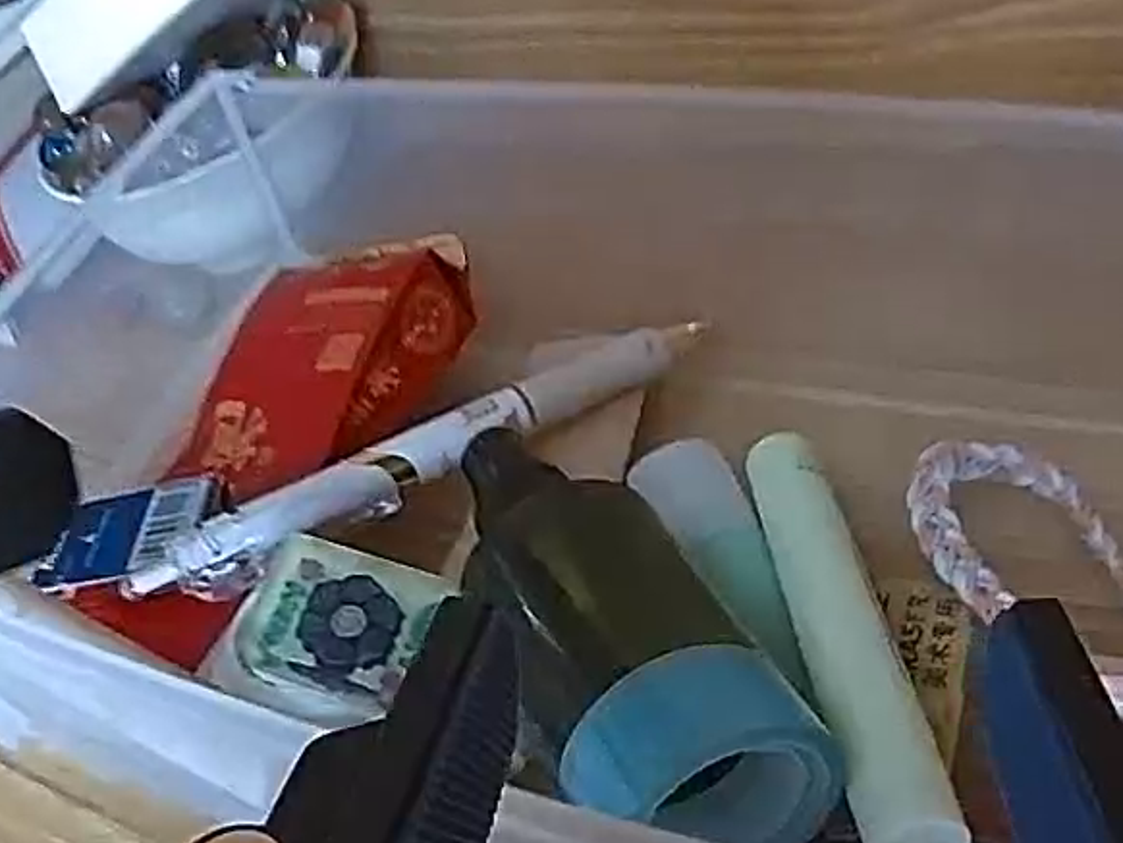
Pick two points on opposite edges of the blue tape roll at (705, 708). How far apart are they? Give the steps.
Real span ≈ 3.8 cm
Edge pixels: (589, 708), (843, 773)
Apparent span = √((843 - 589)² + (773 - 708)²) = 262 px
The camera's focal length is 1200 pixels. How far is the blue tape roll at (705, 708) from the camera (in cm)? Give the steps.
Distance from the camera = focal length · real span / apparent span = 1200 · 3.8 / 262 = 17.4 cm
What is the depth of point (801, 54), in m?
0.341
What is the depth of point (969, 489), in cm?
25.4
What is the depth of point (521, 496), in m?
0.222
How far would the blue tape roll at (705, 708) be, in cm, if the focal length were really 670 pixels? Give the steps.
Distance from the camera = focal length · real span / apparent span = 670 · 3.8 / 262 = 9.7 cm
